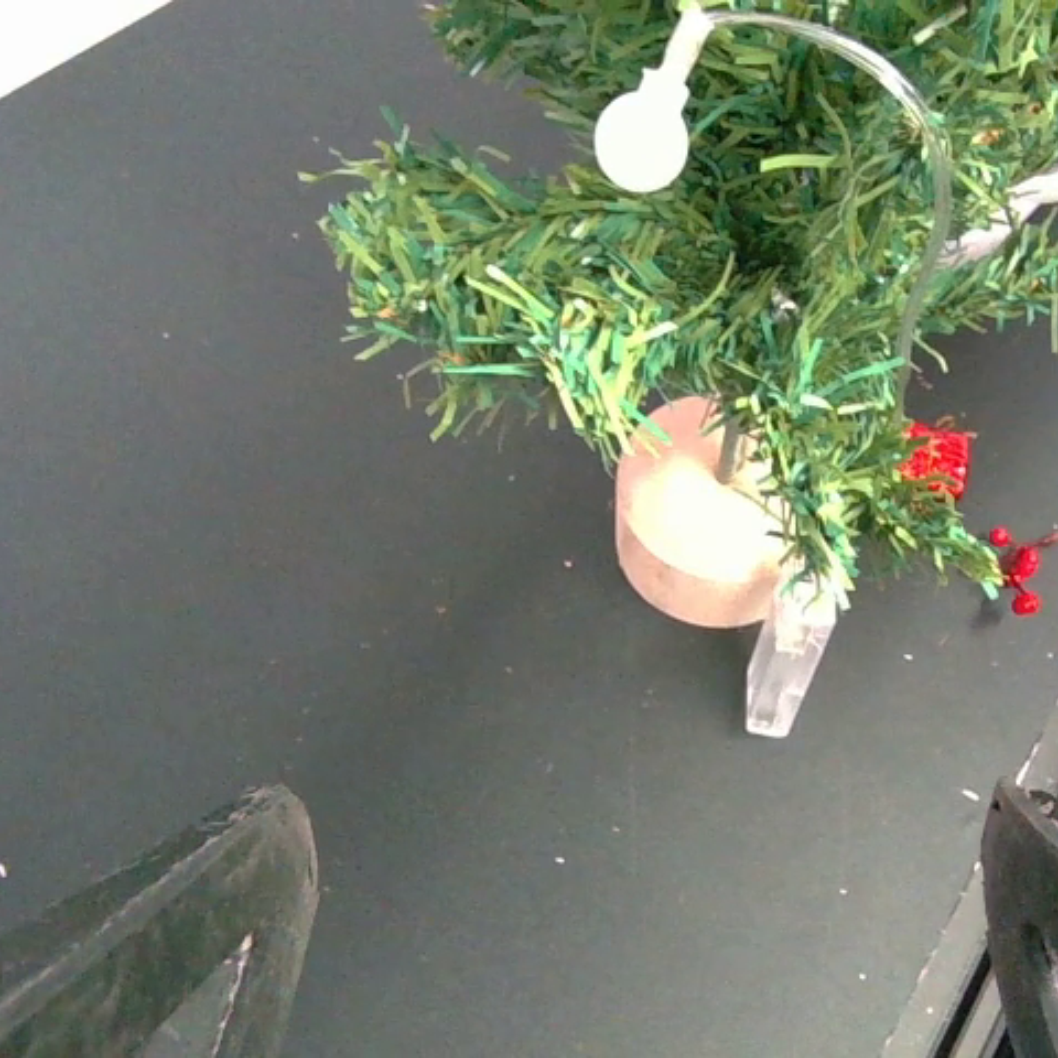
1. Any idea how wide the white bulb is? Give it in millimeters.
16 mm.
